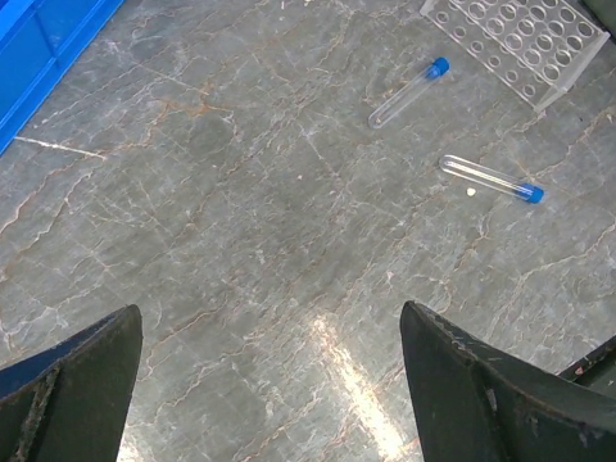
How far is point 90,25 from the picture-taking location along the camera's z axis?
35.5cm

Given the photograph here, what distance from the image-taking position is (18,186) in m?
0.328

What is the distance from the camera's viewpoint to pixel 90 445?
103 millimetres

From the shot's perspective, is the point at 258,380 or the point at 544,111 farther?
the point at 544,111

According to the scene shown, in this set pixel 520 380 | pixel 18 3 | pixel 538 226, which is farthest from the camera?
pixel 538 226

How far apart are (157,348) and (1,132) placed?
175mm

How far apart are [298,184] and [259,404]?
15.8 cm

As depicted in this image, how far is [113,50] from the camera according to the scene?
369mm

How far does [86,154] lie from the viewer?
344 mm

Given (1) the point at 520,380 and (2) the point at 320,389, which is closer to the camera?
(1) the point at 520,380

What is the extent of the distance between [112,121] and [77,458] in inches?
11.86

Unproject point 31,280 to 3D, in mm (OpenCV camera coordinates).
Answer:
(-180, 32, 313)

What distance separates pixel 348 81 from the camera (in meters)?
0.405

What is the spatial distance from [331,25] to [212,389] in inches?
11.73

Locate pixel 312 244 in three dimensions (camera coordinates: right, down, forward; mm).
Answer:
(3, 10, 362)

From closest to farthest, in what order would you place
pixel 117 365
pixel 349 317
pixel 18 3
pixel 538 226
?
pixel 117 365 < pixel 18 3 < pixel 349 317 < pixel 538 226

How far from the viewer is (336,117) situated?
0.394m

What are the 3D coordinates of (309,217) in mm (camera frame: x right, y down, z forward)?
(1, -9, 367)

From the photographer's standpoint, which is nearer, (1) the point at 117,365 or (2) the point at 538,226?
(1) the point at 117,365

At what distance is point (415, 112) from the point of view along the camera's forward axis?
1.349 feet

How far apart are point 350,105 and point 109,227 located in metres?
0.204

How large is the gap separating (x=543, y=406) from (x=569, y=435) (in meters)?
0.011

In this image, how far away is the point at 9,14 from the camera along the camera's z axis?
0.885 ft
